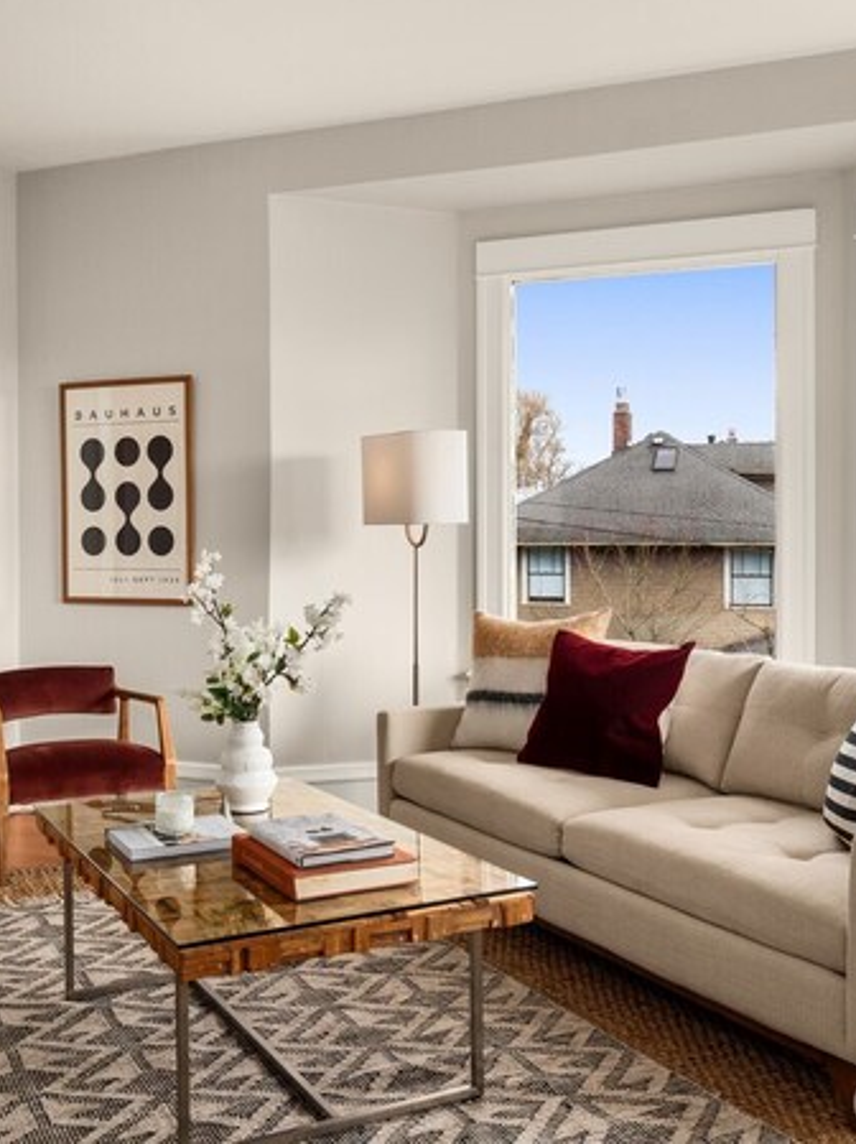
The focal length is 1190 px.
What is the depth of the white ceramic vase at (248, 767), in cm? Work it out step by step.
Edges: (236, 721), (255, 815)
Physical span: about 24.8 cm
Span in pixels = sqrt((255 - 236)^2 + (815 - 721)^2) = 96 px
Depth = focal length * physical span / span in pixels = 1190 * 24.8 / 96 = 307.4 cm
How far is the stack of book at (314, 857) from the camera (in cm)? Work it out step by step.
Edges: (232, 862), (417, 850)
Physical span: about 38.3 cm
Span in pixels = sqrt((417 - 232)^2 + (862 - 850)^2) = 185 px
Depth = focal length * physical span / span in pixels = 1190 * 38.3 / 185 = 246.4 cm
